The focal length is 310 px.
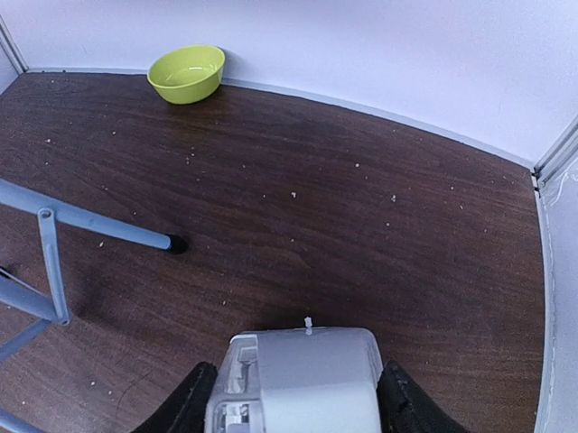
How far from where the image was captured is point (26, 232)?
29.8 cm

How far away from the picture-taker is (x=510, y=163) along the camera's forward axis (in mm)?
377

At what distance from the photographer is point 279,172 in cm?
35.0

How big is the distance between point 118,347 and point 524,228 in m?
0.489

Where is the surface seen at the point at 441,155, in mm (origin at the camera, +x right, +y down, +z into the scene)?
(198, -79, 374)

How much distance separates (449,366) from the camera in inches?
9.61

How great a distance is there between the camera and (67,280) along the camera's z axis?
27.4cm

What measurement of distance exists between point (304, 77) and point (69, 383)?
1.610 ft

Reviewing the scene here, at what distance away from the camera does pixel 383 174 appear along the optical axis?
35.3cm

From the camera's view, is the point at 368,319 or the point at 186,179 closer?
the point at 368,319

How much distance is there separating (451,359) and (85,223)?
0.334 meters

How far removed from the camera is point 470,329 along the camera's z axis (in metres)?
0.261

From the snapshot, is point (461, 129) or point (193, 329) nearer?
point (193, 329)

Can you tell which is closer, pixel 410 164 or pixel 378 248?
pixel 378 248

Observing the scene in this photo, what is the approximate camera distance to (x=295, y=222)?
319 millimetres

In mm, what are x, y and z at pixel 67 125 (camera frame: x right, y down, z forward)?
(-372, -146, 395)

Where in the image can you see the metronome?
[302,379]

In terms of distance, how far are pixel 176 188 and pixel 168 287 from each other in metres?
0.118
